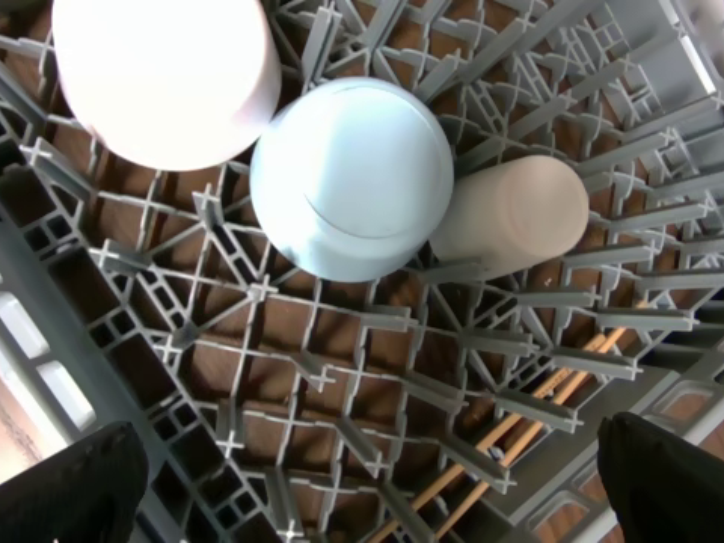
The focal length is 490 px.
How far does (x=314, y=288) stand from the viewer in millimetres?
332

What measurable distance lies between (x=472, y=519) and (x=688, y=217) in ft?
0.859

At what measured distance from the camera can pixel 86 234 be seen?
0.296 m

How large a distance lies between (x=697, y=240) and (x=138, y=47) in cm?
43.8

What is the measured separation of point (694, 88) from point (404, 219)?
0.289 metres

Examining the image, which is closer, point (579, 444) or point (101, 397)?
point (101, 397)

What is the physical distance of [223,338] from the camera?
0.314 meters

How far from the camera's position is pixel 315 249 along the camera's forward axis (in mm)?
259

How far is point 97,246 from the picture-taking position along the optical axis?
0.299m

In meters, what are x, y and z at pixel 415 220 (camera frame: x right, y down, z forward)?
(0.028, -0.027, 0.260)

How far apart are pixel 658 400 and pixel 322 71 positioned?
0.322 m

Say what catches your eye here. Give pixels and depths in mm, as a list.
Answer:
- light blue bowl [352, 178]: 252 mm
- cream cup [512, 219]: 264 mm

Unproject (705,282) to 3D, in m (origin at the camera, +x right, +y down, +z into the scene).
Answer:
(0.266, 0.009, 0.375)

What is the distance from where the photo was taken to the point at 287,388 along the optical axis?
12.75 inches

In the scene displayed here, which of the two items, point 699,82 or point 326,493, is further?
point 699,82

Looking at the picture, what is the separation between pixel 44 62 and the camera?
0.292 meters

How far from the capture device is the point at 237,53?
246 millimetres

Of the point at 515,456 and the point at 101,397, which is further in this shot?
the point at 515,456
